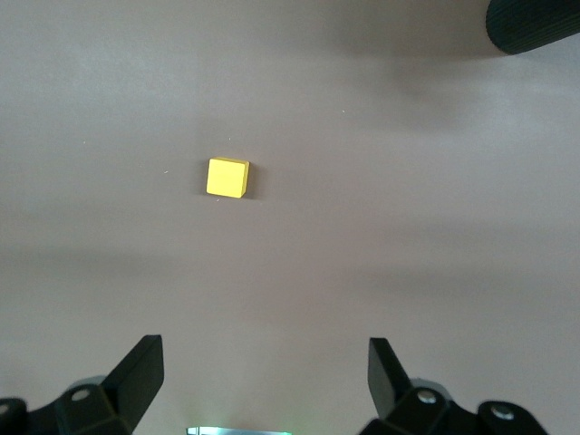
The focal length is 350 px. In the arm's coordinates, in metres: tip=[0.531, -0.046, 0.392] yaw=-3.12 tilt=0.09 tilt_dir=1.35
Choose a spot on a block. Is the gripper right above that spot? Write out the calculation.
Block: at (227, 178)
Where the gripper would land: (288, 205)
Gap right in the picture ≈ -0.083 m
Gap up in the picture ≈ 0.048 m
Picture right, in the arm's axes = (cos(yaw), sin(yaw)) = (cos(-3.12), sin(-3.12)) = (-1.000, -0.022)
Picture up, in the arm's axes = (-sin(yaw), cos(yaw)) = (0.022, -1.000)
Move = gap right × picture right + gap up × picture up = -0.083 × (-1.000, -0.022) + 0.048 × (0.022, -1.000) = (0.084, -0.046) m
Target = tip + move = (0.531, -0.046) + (0.084, -0.046) = (0.615, -0.092) m
Length of the move = √(0.084² + (-0.046)²) = 0.096 m
Lined up (within 0.02 m)? 0.096 ≥ 0.02, so no
